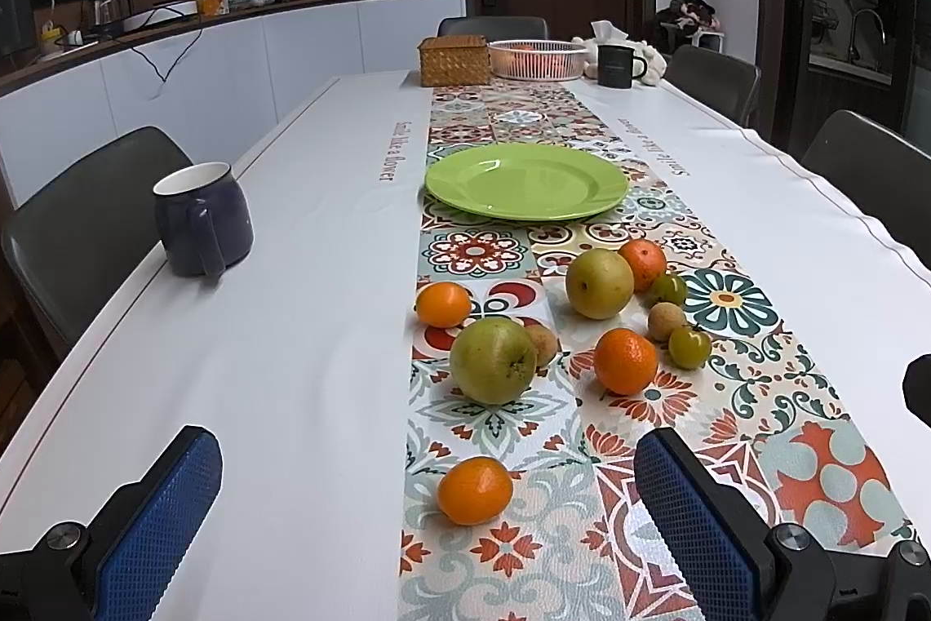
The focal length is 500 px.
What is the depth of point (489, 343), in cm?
26.7
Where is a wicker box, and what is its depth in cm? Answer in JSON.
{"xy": [449, 59], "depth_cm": 103.9}
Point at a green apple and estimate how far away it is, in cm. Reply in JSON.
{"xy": [494, 354], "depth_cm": 26.4}
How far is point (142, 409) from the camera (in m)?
0.296
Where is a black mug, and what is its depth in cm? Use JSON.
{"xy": [204, 225], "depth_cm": 38.8}
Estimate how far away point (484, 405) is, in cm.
28.9
